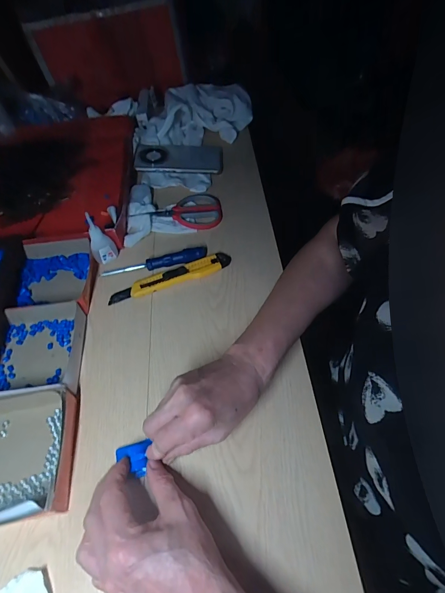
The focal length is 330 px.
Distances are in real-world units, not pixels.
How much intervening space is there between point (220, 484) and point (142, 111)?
0.690m

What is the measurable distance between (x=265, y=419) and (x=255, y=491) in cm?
7.4

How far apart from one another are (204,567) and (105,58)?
3.030 feet

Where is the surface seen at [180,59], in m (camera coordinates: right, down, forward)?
(-0.097, -0.545, 0.756)

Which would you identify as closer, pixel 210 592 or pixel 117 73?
pixel 210 592

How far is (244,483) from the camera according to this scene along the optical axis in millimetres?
332

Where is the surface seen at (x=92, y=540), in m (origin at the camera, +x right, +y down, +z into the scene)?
(-0.111, 0.208, 0.280)

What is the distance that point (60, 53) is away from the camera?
0.723 m

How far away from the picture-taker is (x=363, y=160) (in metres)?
0.835

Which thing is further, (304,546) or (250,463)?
(250,463)

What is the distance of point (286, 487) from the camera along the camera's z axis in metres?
0.329

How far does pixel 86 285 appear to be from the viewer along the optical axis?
470mm

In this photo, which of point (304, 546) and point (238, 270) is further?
point (238, 270)

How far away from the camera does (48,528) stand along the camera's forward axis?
1.044 feet

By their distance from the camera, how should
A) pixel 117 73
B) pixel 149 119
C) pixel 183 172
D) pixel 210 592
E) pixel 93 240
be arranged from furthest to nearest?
pixel 117 73, pixel 149 119, pixel 183 172, pixel 93 240, pixel 210 592

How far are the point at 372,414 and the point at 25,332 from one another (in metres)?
0.430

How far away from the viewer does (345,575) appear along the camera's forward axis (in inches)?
11.28

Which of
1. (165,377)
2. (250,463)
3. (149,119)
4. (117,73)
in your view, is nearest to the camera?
(250,463)

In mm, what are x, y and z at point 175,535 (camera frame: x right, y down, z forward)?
(-38, 191, 263)

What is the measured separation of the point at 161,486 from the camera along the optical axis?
30.5 cm

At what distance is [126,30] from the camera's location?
71.3 cm

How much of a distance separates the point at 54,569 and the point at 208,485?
15.4cm

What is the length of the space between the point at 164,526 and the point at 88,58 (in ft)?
2.907
